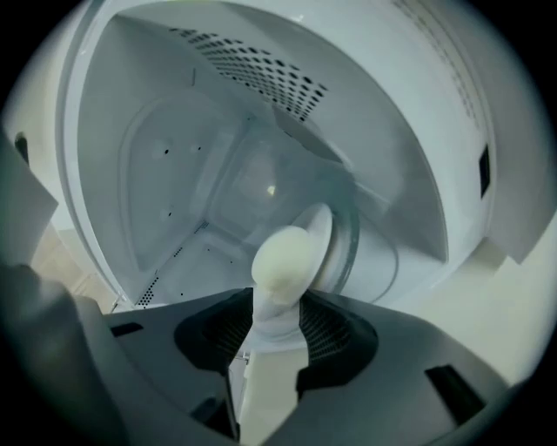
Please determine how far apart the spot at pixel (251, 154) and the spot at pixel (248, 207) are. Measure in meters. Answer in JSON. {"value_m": 0.124}
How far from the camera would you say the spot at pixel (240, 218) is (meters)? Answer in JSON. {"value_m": 0.334}
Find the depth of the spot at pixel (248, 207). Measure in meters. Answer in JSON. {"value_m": 0.317}
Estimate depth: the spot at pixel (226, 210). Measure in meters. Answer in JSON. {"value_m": 0.326}
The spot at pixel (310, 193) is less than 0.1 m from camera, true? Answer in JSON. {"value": false}
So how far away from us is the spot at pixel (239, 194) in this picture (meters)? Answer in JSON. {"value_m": 0.303}
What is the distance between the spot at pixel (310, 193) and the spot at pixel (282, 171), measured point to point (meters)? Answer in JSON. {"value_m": 0.075}
